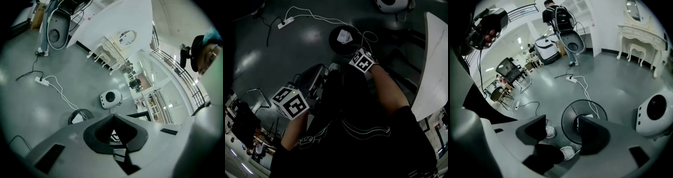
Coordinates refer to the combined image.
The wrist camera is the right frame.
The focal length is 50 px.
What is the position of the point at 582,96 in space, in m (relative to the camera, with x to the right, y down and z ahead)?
(0.256, 0.074, 0.588)

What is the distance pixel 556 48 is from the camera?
1744 mm

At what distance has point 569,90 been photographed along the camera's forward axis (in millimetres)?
722

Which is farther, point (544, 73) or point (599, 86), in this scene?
point (544, 73)

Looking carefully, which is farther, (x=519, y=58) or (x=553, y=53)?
(x=519, y=58)

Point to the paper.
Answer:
(589, 116)

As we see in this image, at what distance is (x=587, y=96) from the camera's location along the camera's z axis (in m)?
0.56

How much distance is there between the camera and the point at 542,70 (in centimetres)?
179.6

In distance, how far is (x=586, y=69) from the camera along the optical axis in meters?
0.87

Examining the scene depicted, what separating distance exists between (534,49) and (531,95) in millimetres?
1878

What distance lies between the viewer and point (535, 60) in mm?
2220

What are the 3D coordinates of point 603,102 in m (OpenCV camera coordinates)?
(0.431, 0.128, 0.448)

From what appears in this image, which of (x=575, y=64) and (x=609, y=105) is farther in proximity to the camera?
(x=575, y=64)

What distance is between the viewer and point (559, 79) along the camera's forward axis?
996mm

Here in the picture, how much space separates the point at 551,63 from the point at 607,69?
1.82m

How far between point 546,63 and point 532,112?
6.230ft

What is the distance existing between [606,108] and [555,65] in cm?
164.2

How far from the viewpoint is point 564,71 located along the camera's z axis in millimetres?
1105
